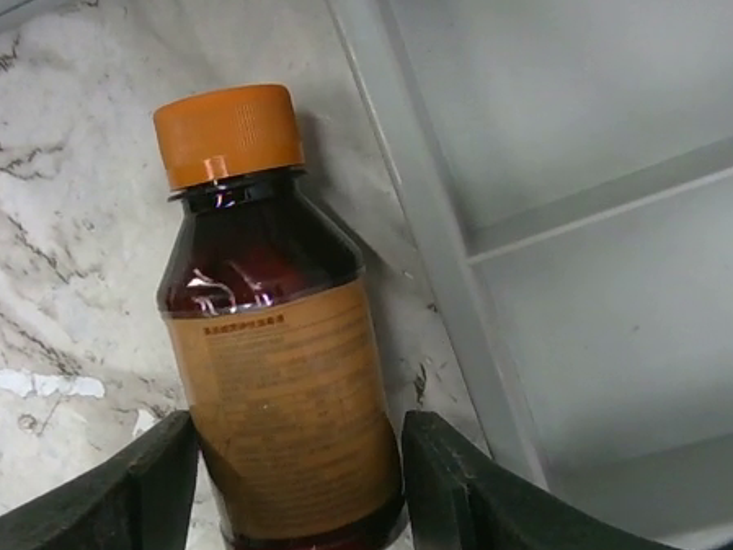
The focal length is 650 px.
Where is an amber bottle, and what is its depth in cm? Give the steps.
Pixel: (263, 297)
Edges: (176, 356), (368, 308)
Apparent size = sqrt((368 - 176)^2 + (356 - 308)^2) = 198 px
True size ≈ 3.9 cm
Distance = focal length * true size / apparent size = 650 * 3.9 / 198 = 12.8 cm
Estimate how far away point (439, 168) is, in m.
0.139
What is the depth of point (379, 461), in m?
0.134
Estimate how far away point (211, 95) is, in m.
0.115
